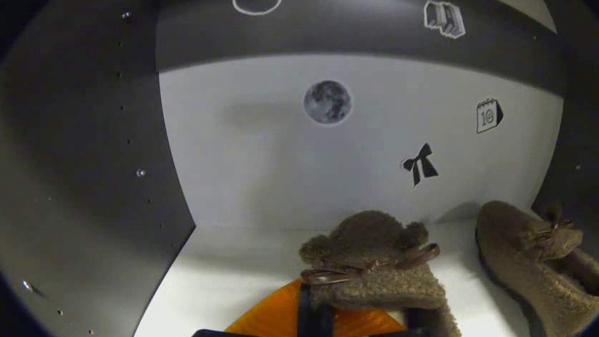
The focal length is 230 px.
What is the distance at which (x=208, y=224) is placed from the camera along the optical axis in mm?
256

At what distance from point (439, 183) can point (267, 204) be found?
184 mm

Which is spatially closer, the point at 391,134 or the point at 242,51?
the point at 242,51

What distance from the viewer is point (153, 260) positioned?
165mm

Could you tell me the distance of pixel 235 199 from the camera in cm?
23.6

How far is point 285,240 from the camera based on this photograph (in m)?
0.237

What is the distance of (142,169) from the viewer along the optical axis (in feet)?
0.546

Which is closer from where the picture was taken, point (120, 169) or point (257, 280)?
point (120, 169)

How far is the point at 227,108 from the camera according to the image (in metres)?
0.190

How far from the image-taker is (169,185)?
0.688 feet

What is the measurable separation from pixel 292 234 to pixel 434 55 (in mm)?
251

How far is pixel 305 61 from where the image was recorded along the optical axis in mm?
166

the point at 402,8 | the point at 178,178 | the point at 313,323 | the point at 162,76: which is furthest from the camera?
the point at 178,178

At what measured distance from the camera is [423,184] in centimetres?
21.1

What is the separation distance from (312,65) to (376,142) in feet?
0.307

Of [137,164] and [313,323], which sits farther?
[137,164]

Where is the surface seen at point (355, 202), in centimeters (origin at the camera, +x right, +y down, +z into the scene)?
(5.7, 4.0, 22.7)

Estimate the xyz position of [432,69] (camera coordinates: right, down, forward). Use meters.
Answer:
(0.113, -0.099, 0.156)

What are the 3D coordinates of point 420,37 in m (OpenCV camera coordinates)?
(0.100, -0.127, 0.143)

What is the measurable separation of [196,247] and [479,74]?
35.6cm

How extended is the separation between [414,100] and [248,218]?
0.218m

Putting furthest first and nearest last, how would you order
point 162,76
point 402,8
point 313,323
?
1. point 162,76
2. point 402,8
3. point 313,323

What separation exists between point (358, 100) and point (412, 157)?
3.18 inches
